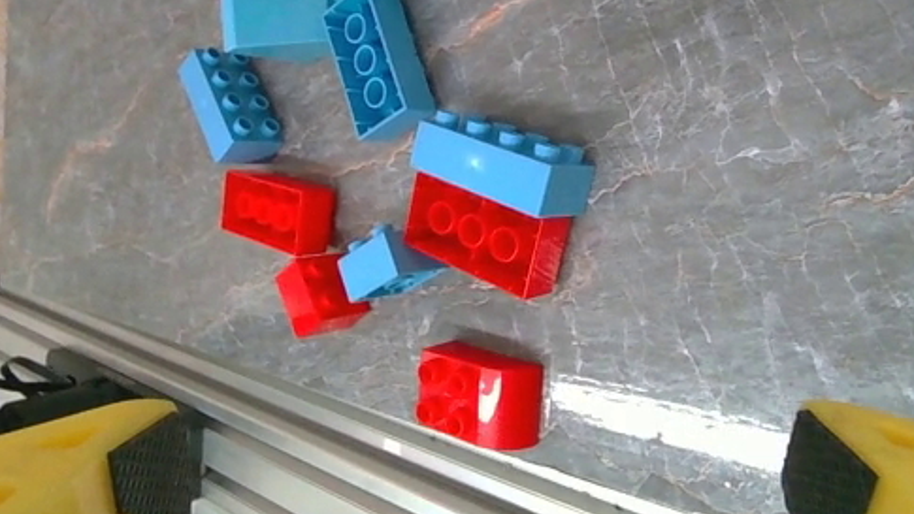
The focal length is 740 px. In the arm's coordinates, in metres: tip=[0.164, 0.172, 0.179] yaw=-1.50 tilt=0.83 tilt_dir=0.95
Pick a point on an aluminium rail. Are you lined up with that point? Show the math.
Aluminium rail: at (343, 464)
Where the gripper would land, going straight down: (839, 286)
Error right in the picture ≈ -0.225 m
Error up in the picture ≈ -0.107 m
Picture right, in the arm's axes = (cos(yaw), sin(yaw)) = (cos(-1.50), sin(-1.50)) = (0.071, -0.997)
Picture up, in the arm's axes = (-sin(yaw), cos(yaw)) = (0.997, 0.071)
Move = error right * picture right + error up * picture up = -0.225 * (0.071, -0.997) + (-0.107) * (0.997, 0.071) = (-0.123, 0.217) m
Goal = tip + move = (0.164, 0.172) + (-0.123, 0.217) = (0.041, 0.389) m
Length of the move = sqrt((-0.123)^2 + 0.217^2) = 0.249 m
Lined up (within 0.02 m)? 0.249 >= 0.02, so no
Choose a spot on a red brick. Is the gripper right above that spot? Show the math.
Red brick: at (481, 390)
Where the gripper would land, going straight down: (839, 286)
Error right in the picture ≈ -0.123 m
Error up in the picture ≈ -0.048 m
Picture right, in the arm's axes = (cos(yaw), sin(yaw)) = (cos(-1.50), sin(-1.50)) = (0.071, -0.997)
Picture up, in the arm's axes = (-sin(yaw), cos(yaw)) = (0.997, 0.071)
Move = error right * picture right + error up * picture up = -0.123 * (0.071, -0.997) + (-0.048) * (0.997, 0.071) = (-0.057, 0.119) m
Goal = tip + move = (0.164, 0.172) + (-0.057, 0.119) = (0.107, 0.291) m
Length of the move = sqrt((-0.057)^2 + 0.119^2) = 0.132 m
Lined up (within 0.02 m)? 0.132 >= 0.02, so no
